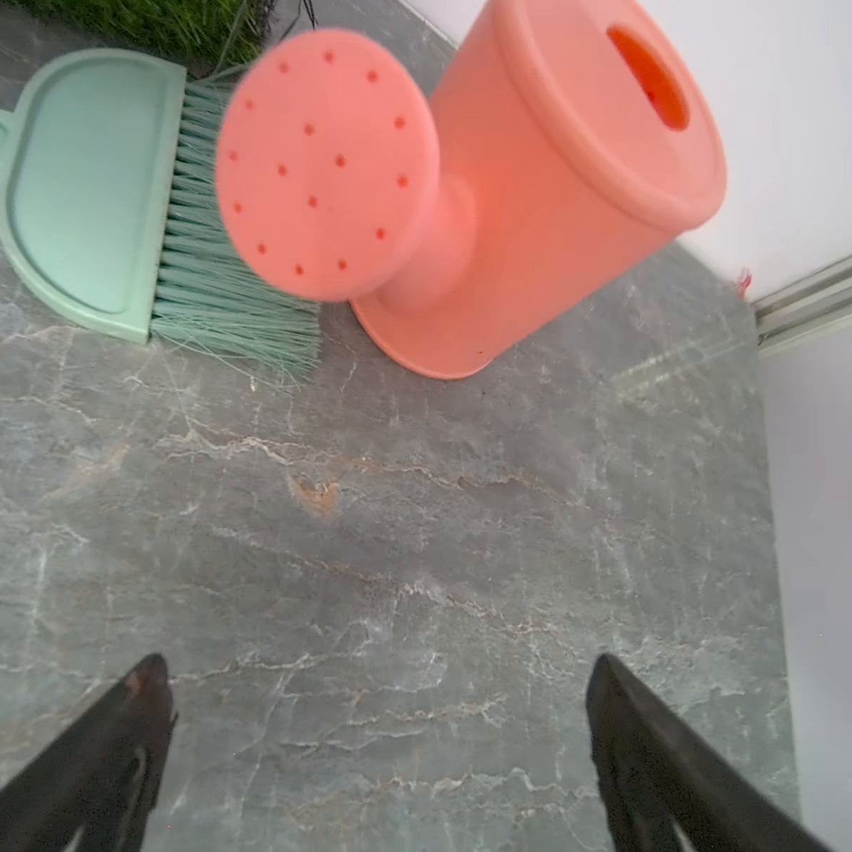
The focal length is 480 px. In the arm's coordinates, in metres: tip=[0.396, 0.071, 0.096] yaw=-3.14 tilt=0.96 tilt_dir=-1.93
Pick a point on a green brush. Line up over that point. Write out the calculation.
Green brush: at (98, 157)
Where the gripper would land: (270, 663)
Gap right in the picture ≈ -0.086 m
Gap up in the picture ≈ 0.161 m
Picture right, in the arm's axes = (cos(yaw), sin(yaw)) = (cos(-3.14), sin(-3.14)) = (-1.000, -0.002)
Picture up, in the arm's axes = (-sin(yaw), cos(yaw)) = (0.002, -1.000)
Move = gap right × picture right + gap up × picture up = -0.086 × (-1.000, -0.002) + 0.161 × (0.002, -1.000) = (0.086, -0.161) m
New position = tip + move = (0.396, 0.071) + (0.086, -0.161) = (0.482, -0.090) m
Length of the move = √(0.086² + (-0.161)²) = 0.183 m
Lined up to begin with (within 0.02 m)? 0.183 ≥ 0.02, so no
